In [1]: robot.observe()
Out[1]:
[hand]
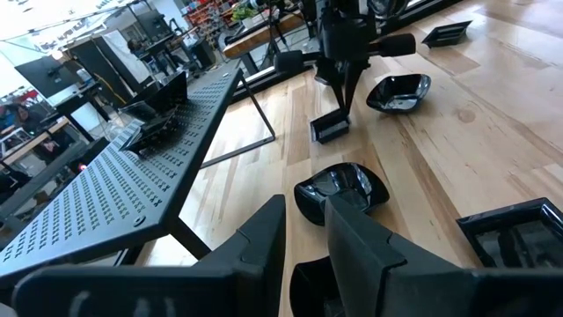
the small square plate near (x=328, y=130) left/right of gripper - right
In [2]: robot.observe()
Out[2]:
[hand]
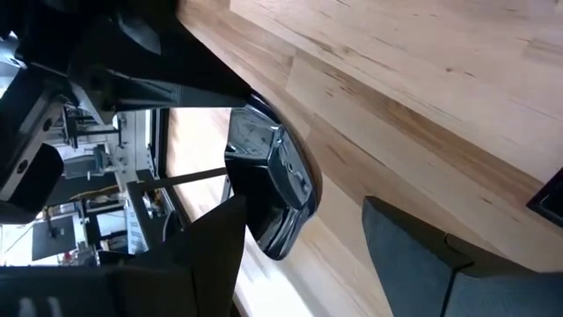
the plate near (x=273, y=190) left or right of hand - left
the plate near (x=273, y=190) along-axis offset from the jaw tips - 3.8 cm
